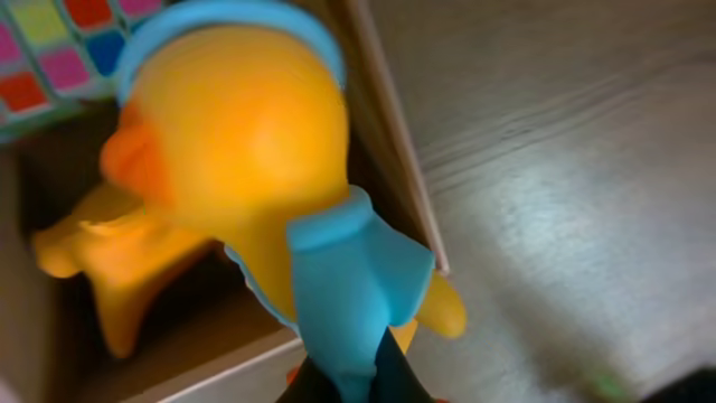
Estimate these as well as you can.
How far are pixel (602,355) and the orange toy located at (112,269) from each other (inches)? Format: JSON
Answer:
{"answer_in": 15.8}
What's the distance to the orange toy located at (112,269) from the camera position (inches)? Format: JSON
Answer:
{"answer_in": 6.7}
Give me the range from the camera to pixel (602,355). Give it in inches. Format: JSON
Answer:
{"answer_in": 13.3}
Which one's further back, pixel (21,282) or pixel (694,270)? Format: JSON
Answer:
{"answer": "pixel (694,270)"}
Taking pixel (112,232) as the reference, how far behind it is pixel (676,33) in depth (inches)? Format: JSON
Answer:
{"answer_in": 4.5}
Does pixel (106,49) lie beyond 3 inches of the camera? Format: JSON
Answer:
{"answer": true}
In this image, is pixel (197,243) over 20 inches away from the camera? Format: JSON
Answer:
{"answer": false}
